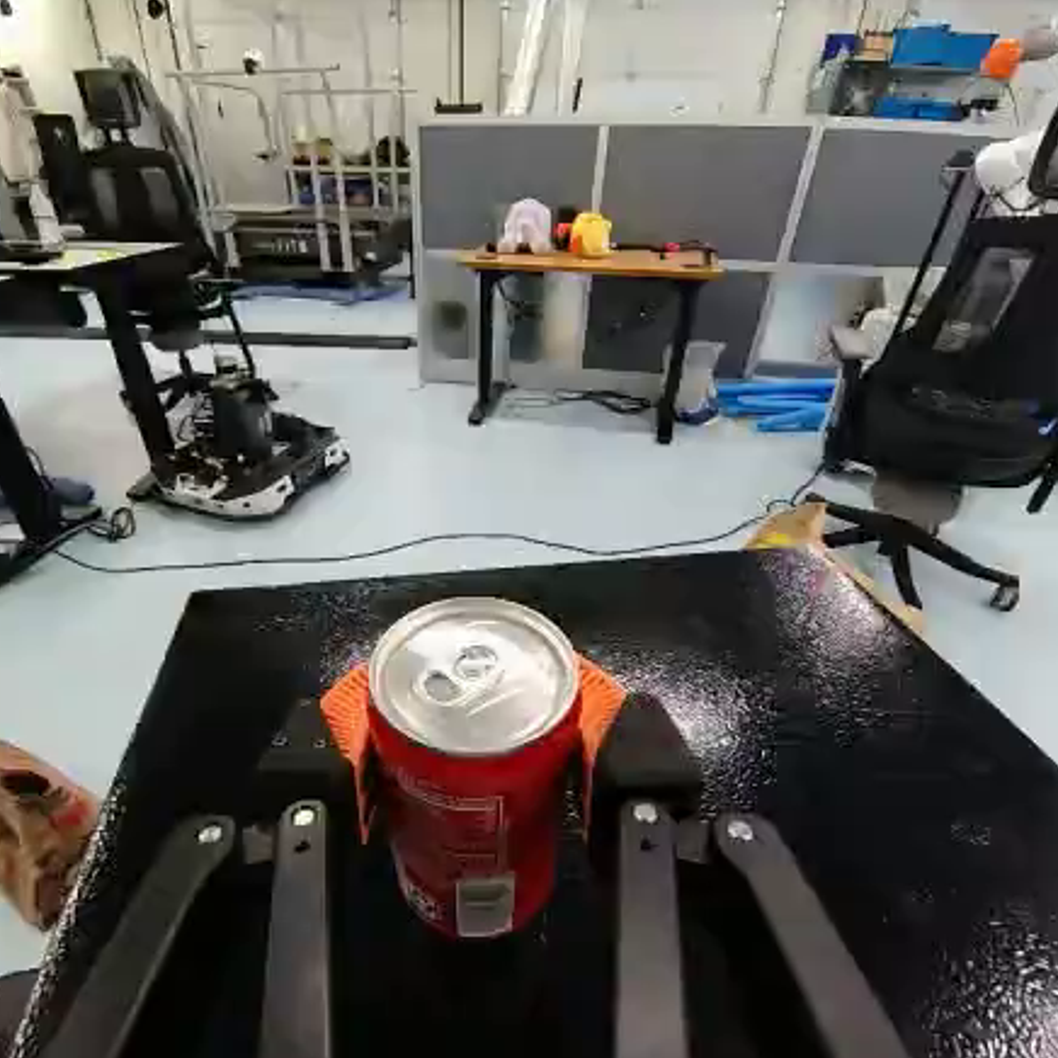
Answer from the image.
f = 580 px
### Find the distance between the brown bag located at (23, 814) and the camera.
82.6 centimetres

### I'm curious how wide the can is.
4.8 centimetres

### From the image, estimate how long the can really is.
11.1 centimetres

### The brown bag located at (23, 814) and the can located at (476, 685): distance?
98.1 centimetres

